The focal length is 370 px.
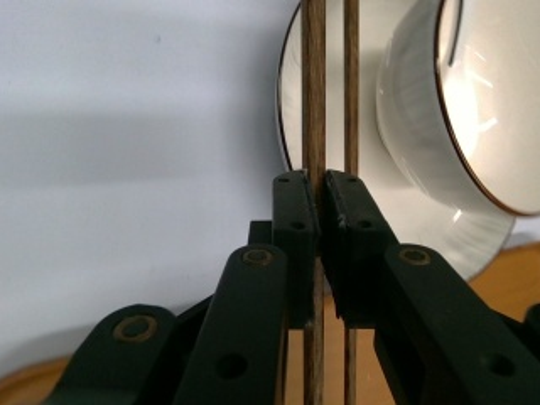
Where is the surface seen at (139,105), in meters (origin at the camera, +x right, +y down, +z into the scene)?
(-0.054, -0.041, 0.156)

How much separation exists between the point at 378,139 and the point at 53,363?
177 millimetres

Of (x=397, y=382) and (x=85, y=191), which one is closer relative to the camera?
(x=397, y=382)

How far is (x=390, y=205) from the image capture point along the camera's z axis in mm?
203

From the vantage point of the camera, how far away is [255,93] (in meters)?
0.179

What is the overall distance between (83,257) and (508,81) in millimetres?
224

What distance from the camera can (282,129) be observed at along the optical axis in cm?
14.9

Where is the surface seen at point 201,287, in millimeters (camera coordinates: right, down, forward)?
(-30, 38, 163)

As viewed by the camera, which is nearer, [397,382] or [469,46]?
[397,382]

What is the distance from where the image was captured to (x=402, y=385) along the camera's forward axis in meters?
0.067

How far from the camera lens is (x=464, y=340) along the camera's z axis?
0.052 metres

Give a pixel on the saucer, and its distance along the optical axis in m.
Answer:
[289,108], 0.155 m

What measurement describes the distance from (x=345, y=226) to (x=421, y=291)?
22 mm

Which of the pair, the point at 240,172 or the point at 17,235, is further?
the point at 240,172

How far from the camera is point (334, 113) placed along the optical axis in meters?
0.182

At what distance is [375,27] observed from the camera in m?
0.198

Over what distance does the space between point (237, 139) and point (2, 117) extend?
0.088 m

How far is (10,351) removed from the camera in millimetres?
134
